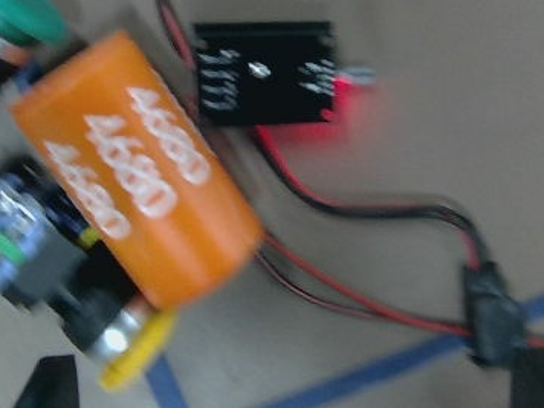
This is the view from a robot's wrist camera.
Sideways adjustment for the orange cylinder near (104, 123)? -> Left 5.2 centimeters
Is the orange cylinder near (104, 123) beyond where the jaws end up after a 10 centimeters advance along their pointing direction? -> No
